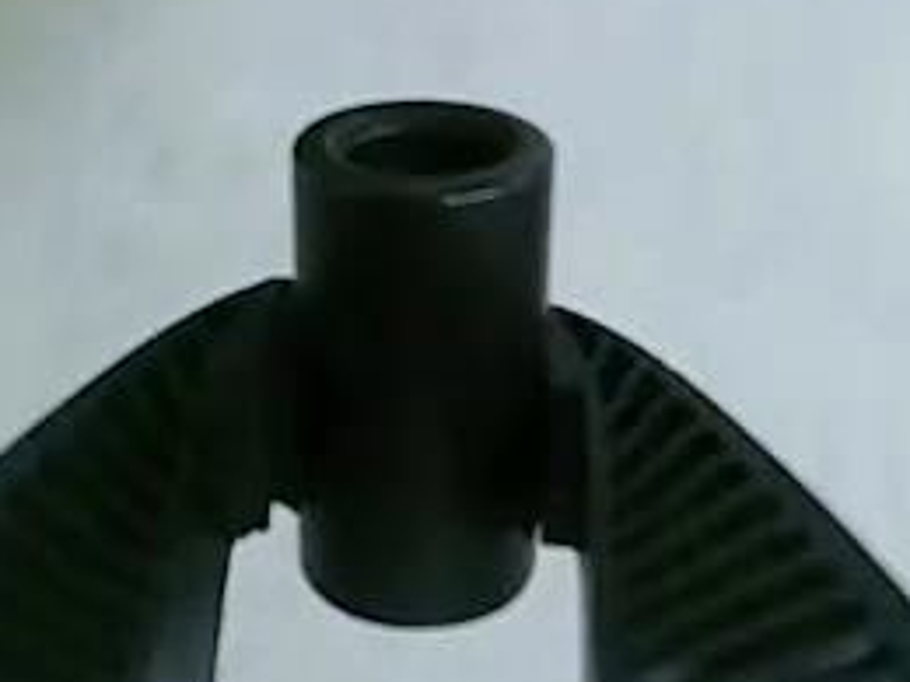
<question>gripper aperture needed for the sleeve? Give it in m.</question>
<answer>0.023 m</answer>
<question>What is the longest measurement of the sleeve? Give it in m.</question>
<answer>0.044 m</answer>
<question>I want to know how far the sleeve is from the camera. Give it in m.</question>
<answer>0.120 m</answer>
